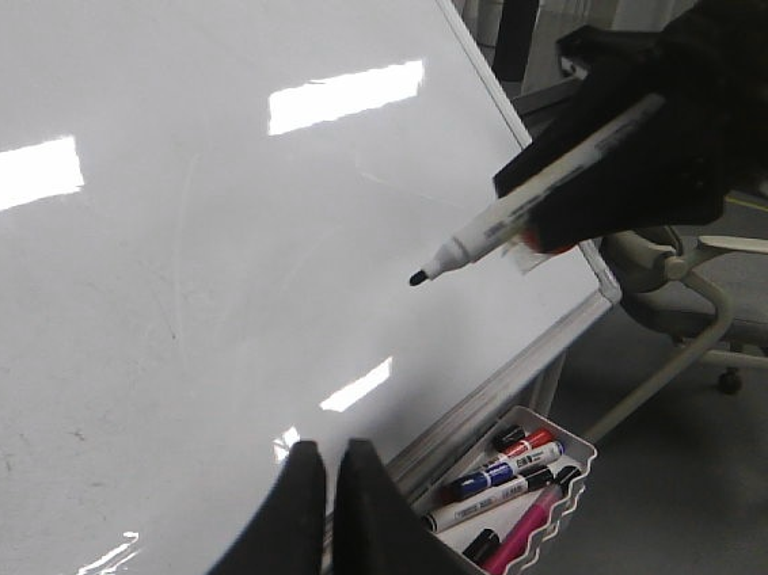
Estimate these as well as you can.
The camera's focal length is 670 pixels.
I need to center on the marker at pixel column 524, row 204. Shift left or right?
Answer: right
I need to center on the whiteboard at pixel column 105, row 271. Shift left or right?
Answer: left
How much farther forward along the tool axis is the whiteboard at pixel column 105, row 271 than the fingertips, in m? Round it.
Answer: 0.18 m
